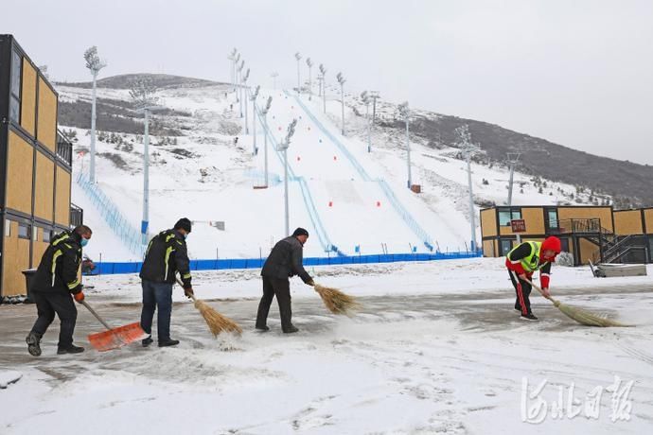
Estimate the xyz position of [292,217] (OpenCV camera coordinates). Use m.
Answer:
(-2.67, -0.04, 37.72)

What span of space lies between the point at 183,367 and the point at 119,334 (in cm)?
179

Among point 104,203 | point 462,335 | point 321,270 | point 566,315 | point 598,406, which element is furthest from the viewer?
point 104,203

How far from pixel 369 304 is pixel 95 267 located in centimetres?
1573

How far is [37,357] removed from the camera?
18.2ft

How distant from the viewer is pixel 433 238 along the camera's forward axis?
127ft

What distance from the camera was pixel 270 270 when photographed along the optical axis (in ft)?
23.5

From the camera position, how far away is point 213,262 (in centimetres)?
2564

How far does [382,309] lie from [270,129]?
71.0m

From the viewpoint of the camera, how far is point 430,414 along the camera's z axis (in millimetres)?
3301

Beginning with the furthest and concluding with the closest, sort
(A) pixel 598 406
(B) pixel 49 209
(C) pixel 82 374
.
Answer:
(B) pixel 49 209 → (C) pixel 82 374 → (A) pixel 598 406

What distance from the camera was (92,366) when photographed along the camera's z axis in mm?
4992

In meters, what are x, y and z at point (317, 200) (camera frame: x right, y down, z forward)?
(-0.79, -1.46, 41.94)

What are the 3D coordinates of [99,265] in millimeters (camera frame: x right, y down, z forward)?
(-11119, 2345, 23312)

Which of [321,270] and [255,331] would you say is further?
[321,270]

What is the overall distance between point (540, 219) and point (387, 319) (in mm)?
31935

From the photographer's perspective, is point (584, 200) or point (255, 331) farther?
point (584, 200)

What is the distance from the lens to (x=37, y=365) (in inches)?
201

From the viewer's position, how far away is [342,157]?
6103cm

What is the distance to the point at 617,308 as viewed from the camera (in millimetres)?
9648

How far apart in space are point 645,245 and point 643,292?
3027cm

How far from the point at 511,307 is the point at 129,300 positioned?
11.1 metres

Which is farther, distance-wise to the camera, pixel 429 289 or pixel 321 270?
pixel 321 270
